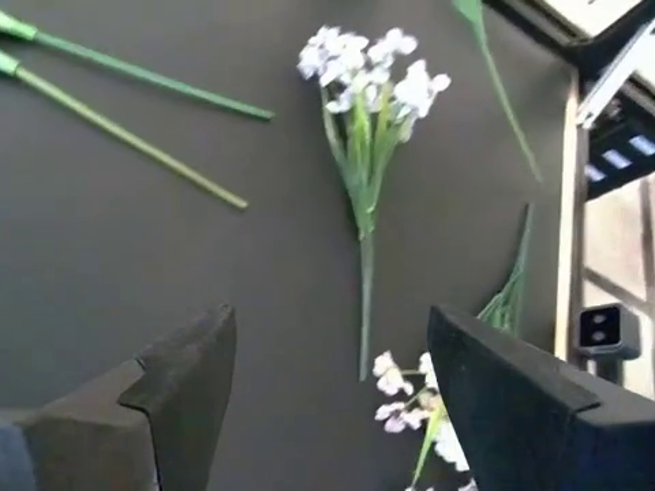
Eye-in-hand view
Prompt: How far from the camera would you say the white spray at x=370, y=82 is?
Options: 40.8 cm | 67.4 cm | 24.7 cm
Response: 40.8 cm

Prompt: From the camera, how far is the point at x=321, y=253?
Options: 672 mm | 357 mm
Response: 357 mm

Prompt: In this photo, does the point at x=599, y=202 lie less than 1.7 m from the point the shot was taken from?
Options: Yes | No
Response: No

